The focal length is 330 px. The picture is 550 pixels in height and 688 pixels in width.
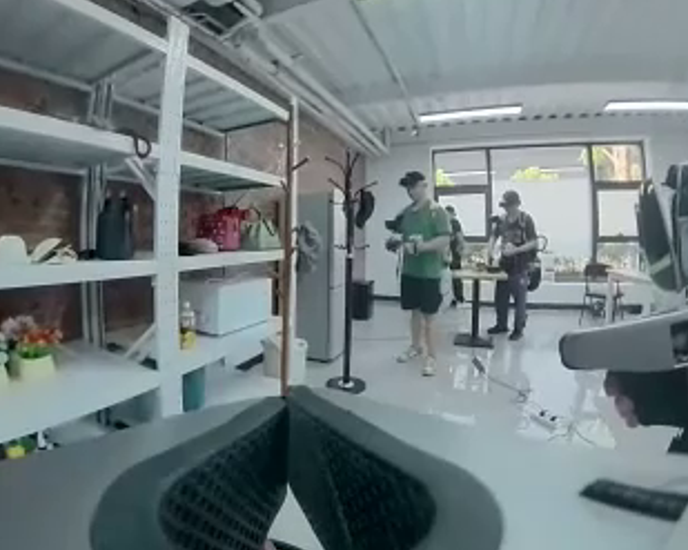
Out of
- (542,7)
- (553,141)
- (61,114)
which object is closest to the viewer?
(61,114)

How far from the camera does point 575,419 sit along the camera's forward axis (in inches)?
76.62

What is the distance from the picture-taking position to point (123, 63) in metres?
1.030

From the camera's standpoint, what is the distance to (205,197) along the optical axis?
209.1 cm

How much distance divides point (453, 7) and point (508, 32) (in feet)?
2.292

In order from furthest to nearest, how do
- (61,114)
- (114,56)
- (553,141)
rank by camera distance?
1. (553,141)
2. (61,114)
3. (114,56)

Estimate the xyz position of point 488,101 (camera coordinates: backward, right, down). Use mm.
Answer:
(-4137, 2039, -2291)

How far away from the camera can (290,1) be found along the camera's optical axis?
1798 mm

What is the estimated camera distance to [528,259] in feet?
11.596

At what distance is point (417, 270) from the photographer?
2.816 metres

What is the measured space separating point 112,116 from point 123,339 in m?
1.152

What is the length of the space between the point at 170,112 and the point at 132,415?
1454mm

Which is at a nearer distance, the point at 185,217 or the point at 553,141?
the point at 185,217

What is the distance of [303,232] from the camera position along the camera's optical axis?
4.784ft

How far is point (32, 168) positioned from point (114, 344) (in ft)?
2.913

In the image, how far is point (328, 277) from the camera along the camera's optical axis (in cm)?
283.0

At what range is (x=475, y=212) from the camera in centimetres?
548.2

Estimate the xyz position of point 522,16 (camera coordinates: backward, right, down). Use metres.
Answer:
(-2.210, 1.566, -2.056)

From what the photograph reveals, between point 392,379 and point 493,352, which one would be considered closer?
point 392,379

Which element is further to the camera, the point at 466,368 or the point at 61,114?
the point at 466,368

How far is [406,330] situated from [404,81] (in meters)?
2.894

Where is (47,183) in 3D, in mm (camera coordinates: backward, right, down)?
(-1101, -1301, -380)

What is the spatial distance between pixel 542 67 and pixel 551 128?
2.214 meters
